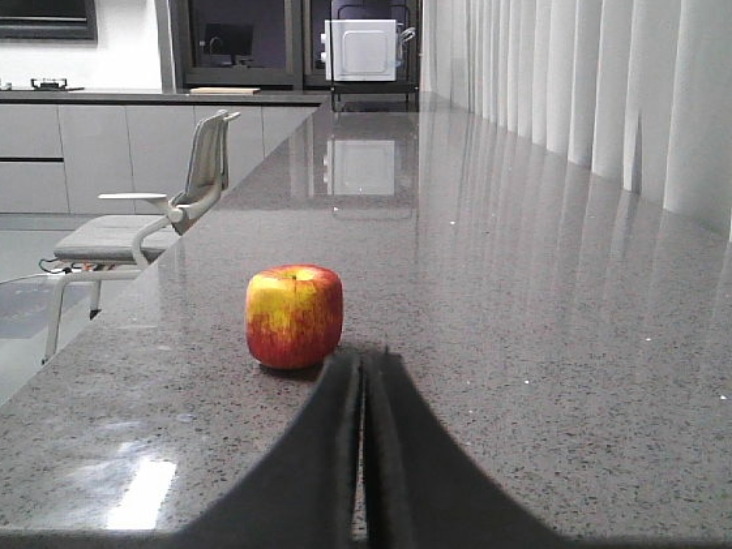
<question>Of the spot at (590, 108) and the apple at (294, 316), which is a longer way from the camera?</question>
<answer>spot at (590, 108)</answer>
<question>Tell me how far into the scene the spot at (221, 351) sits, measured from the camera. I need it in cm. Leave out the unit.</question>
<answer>48.0</answer>
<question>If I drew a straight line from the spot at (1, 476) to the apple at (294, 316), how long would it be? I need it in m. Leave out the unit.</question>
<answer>0.180</answer>
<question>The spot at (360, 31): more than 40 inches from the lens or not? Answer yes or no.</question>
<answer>yes</answer>
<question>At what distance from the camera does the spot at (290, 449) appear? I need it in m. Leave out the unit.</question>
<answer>0.087</answer>
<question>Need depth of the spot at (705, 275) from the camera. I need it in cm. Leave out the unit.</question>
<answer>65.3</answer>
